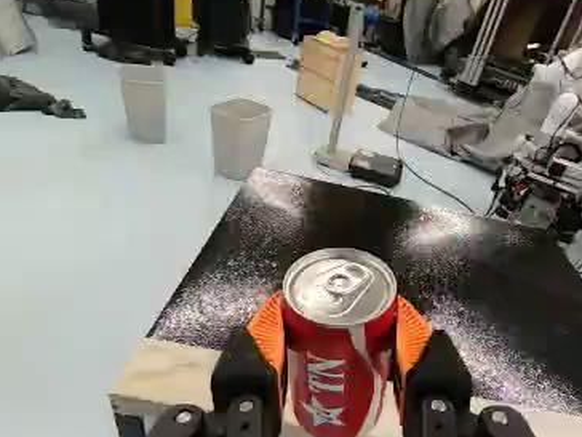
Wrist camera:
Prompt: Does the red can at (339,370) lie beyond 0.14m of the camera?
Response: yes

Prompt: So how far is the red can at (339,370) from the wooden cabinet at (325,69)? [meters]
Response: approx. 3.61m

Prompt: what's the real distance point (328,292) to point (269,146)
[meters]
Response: approx. 2.66m

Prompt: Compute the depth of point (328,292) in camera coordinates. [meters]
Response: approx. 0.19m

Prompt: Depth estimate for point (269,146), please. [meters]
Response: approx. 2.79m

